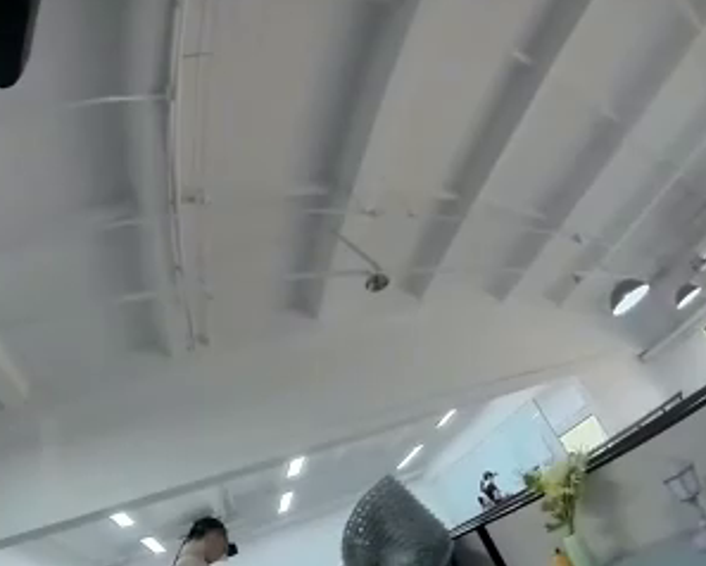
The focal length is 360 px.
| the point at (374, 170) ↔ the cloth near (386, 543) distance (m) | 3.09 |
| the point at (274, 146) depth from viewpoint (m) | 2.72 |
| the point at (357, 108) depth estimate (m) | 2.78 |
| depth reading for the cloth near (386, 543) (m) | 0.08 |
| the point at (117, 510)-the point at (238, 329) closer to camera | point at (117, 510) |
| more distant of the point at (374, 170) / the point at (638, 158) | point at (638, 158) |
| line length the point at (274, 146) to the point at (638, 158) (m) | 4.25 |
